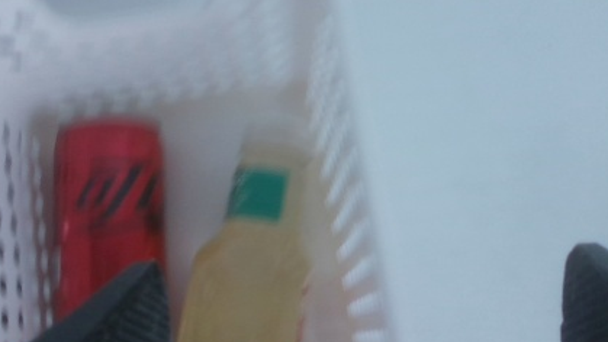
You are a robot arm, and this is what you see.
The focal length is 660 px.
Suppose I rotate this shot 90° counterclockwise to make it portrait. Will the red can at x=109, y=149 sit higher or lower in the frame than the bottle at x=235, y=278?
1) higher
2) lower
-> 2
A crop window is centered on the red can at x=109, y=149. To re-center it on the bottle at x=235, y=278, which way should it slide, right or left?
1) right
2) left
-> 1
